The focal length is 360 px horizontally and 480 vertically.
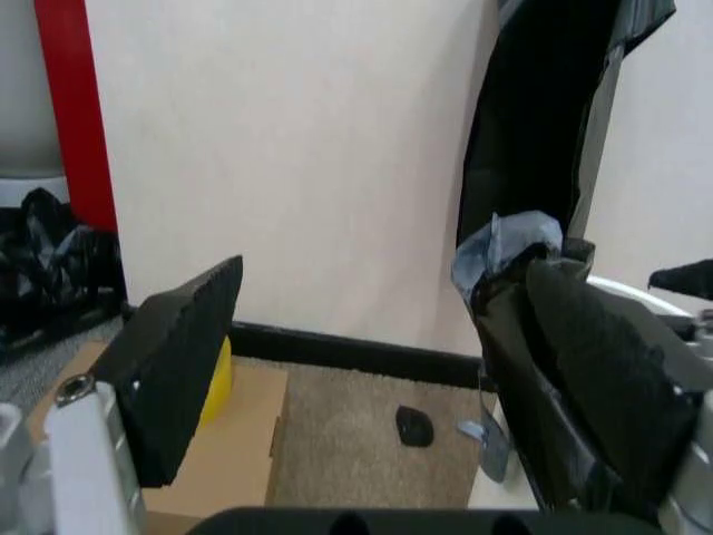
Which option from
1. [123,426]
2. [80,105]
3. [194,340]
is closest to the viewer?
[123,426]

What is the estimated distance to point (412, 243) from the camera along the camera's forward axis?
557 mm

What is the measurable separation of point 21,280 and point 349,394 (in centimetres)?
55.3

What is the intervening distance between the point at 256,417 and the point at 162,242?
0.843 ft

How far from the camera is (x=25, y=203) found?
65.7 centimetres

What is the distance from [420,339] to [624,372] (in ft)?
1.795

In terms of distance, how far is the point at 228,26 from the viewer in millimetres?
444

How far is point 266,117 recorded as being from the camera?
0.485 meters

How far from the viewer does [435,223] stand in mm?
545

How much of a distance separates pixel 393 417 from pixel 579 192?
0.360 meters

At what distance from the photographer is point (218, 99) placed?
0.476m

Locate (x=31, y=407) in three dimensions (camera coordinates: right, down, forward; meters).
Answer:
(-0.445, 0.138, 0.488)

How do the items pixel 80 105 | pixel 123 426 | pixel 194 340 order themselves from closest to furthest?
pixel 123 426 < pixel 194 340 < pixel 80 105

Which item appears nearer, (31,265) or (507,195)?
(507,195)

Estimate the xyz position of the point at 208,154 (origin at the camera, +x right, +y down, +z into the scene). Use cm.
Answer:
(-20.6, -12.5, 50.2)

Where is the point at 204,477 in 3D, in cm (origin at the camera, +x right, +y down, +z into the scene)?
(-17.2, 17.4, 40.6)

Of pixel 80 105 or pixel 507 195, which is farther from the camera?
pixel 80 105

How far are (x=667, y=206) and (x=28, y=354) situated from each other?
3.216 ft

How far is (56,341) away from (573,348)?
0.714 meters

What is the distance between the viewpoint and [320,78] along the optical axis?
46.8cm

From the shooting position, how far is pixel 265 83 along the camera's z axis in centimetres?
46.9

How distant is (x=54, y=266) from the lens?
0.637 metres
